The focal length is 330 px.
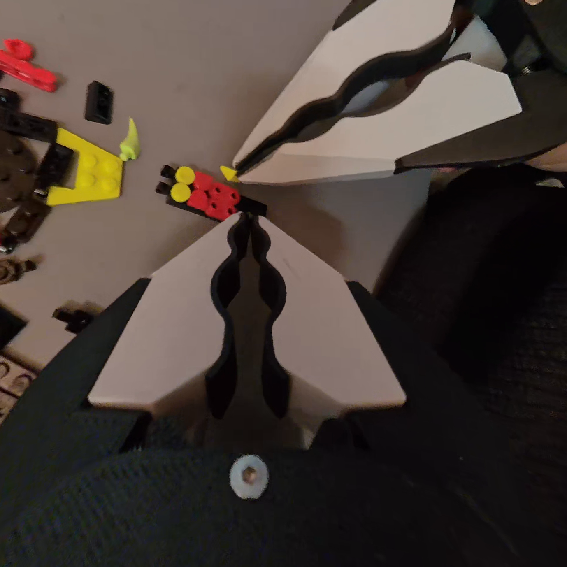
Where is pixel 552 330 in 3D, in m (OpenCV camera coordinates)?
(0.117, 0.018, 0.160)

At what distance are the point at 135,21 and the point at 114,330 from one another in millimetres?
149

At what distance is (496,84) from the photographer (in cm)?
11.0

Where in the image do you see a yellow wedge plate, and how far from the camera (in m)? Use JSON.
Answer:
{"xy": [91, 170], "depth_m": 0.121}

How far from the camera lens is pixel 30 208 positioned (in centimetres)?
10.8

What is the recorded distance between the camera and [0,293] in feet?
0.351

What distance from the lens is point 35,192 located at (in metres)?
0.109

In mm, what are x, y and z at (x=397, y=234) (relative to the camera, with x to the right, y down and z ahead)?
(73, -34, 222)

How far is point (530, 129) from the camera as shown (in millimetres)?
110

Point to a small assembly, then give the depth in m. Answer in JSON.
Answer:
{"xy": [208, 194], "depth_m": 0.144}

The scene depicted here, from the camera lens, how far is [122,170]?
13.0cm

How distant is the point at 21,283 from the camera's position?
11.0cm

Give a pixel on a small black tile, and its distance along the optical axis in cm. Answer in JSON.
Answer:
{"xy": [98, 103], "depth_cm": 12.3}

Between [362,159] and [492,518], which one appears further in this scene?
[362,159]

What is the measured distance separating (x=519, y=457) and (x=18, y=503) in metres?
0.166

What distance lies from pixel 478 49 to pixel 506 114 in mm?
38

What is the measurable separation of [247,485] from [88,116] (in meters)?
0.140

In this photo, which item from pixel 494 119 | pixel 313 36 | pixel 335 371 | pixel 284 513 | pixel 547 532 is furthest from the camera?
pixel 313 36

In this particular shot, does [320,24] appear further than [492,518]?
Yes

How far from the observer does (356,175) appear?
129 millimetres
